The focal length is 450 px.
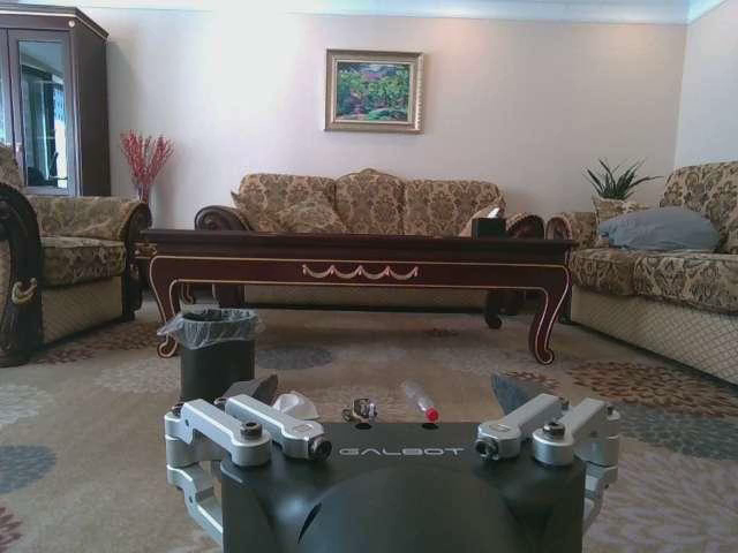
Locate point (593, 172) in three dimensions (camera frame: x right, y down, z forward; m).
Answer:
(1.947, -0.908, 3.794)

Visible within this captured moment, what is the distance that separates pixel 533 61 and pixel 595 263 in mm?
2286

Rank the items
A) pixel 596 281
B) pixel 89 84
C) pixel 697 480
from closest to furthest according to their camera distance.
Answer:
pixel 697 480
pixel 596 281
pixel 89 84

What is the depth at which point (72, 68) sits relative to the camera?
3259 millimetres

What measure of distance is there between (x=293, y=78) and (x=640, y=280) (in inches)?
118.13

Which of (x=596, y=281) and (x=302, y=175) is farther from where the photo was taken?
(x=302, y=175)

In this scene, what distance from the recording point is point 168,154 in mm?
3718

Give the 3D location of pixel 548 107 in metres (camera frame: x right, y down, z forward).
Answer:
(1.543, -1.434, 3.739)

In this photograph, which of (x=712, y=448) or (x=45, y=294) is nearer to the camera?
(x=712, y=448)

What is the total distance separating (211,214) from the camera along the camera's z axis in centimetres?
286.2

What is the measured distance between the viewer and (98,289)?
83.66 inches

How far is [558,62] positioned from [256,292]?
3089 millimetres

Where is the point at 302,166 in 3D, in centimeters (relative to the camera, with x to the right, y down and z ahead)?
(-50.5, -94.6, 377.7)

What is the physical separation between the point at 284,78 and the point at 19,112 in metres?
1.973

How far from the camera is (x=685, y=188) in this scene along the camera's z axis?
2525mm

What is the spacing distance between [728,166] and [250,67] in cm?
332.4

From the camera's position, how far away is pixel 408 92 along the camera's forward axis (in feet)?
12.161

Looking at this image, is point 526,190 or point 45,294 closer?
point 45,294

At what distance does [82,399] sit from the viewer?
1.340 m

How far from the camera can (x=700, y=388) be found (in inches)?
61.07

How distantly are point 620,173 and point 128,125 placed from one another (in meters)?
4.157

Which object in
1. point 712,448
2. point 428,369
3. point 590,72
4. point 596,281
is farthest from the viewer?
point 590,72

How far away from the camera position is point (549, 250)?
1767 millimetres
